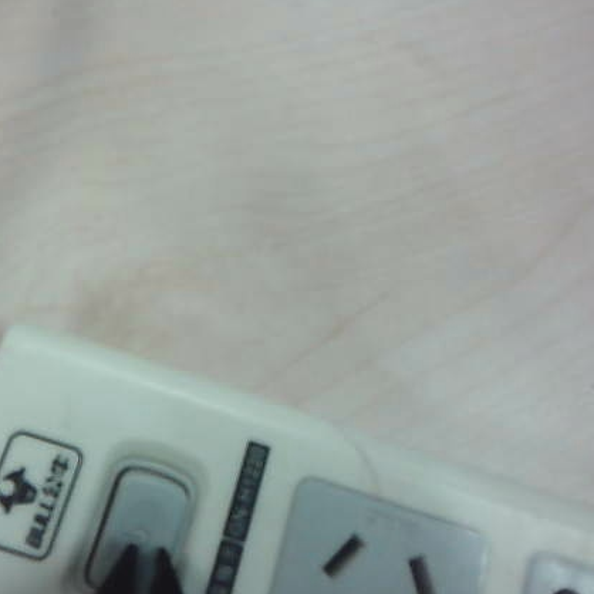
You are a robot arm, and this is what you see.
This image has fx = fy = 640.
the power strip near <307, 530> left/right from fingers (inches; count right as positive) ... 1.0
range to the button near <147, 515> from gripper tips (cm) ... 0.8
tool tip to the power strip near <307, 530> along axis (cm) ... 0.8
